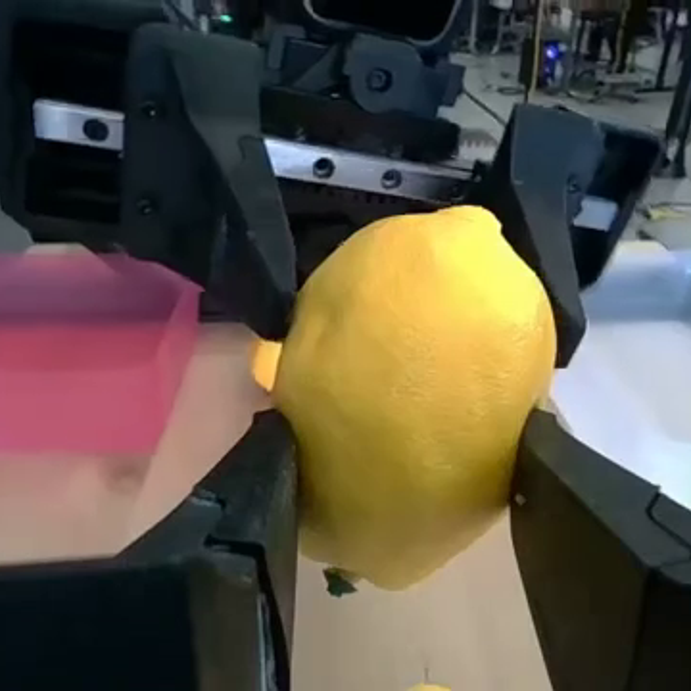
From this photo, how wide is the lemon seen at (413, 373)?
0.042 metres.

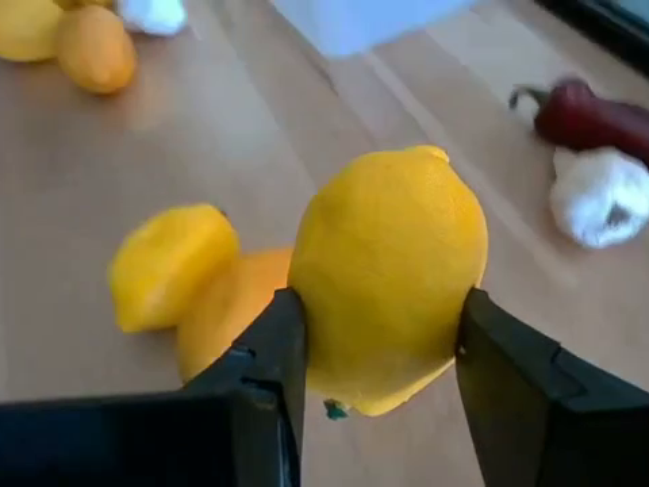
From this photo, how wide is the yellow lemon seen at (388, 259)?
0.040 metres.

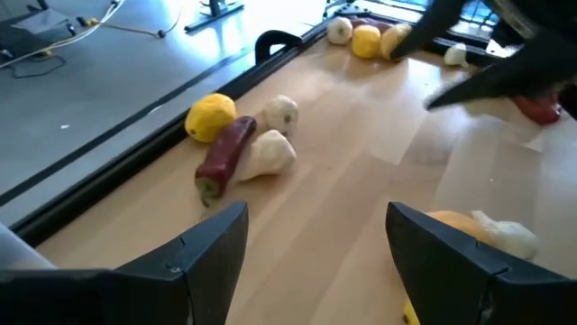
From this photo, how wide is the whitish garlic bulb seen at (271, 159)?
0.039 metres.

